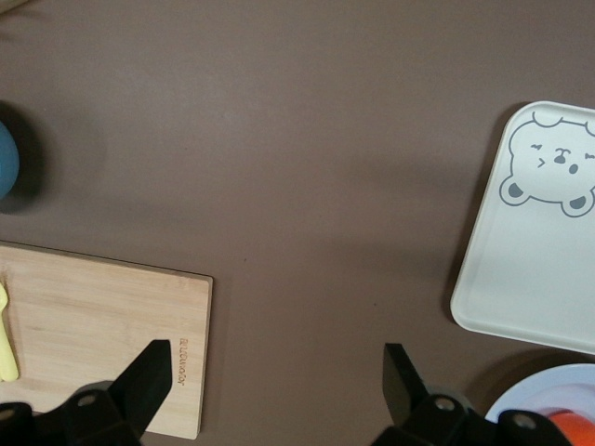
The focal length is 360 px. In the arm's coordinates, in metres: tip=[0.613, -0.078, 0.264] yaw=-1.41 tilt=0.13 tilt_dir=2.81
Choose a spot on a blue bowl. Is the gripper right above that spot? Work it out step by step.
Blue bowl: pixel (9, 155)
Spot straight below the gripper: (305, 234)
Offset right in the picture ~ -0.319 m
Offset up in the picture ~ 0.097 m
Picture right, in the arm's axes = (cos(yaw), sin(yaw)) = (cos(-1.41), sin(-1.41)) = (0.160, -0.987)
Picture up, in the arm's axes = (-sin(yaw), cos(yaw)) = (0.987, 0.160)
Move = offset right * picture right + offset up * picture up = -0.319 * (0.160, -0.987) + 0.097 * (0.987, 0.160) = (0.045, 0.330) m
Target = tip + move = (0.613, -0.078) + (0.045, 0.330) = (0.658, 0.252) m
Distance to move = sqrt(0.045**2 + 0.330**2) = 0.333 m
Lined up (within 0.02 m)? 0.333 >= 0.02, so no
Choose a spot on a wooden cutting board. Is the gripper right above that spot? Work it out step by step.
Wooden cutting board: pixel (81, 315)
Spot straight below the gripper: (305, 234)
Offset right in the picture ~ -0.288 m
Offset up in the picture ~ -0.103 m
Picture right, in the arm's axes = (cos(yaw), sin(yaw)) = (cos(-1.41), sin(-1.41)) = (0.160, -0.987)
Picture up, in the arm's axes = (-sin(yaw), cos(yaw)) = (0.987, 0.160)
Move = offset right * picture right + offset up * picture up = -0.288 * (0.160, -0.987) + (-0.103) * (0.987, 0.160) = (-0.148, 0.268) m
Target = tip + move = (0.613, -0.078) + (-0.148, 0.268) = (0.465, 0.190) m
Distance to move = sqrt((-0.148)**2 + 0.268**2) = 0.306 m
Lined up (within 0.02 m)? 0.306 >= 0.02, so no
